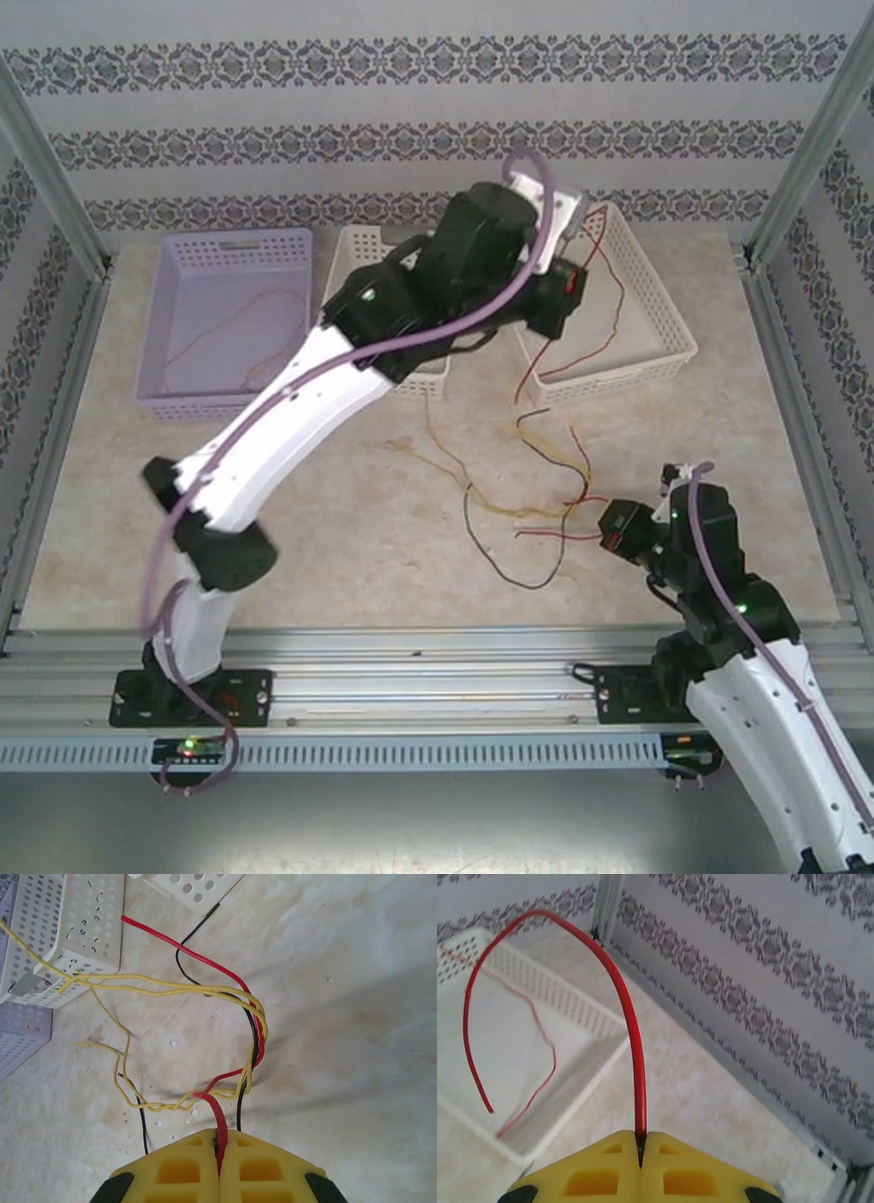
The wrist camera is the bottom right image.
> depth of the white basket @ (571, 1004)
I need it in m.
Looks like 0.559m.
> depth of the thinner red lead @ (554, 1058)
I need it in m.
Looks like 0.542m.
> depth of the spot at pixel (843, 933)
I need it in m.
Looks like 0.468m.
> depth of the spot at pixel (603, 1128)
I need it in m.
Looks like 0.505m.
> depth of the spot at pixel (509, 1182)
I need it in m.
Looks like 0.427m.
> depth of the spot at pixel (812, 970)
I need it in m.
Looks like 0.521m.
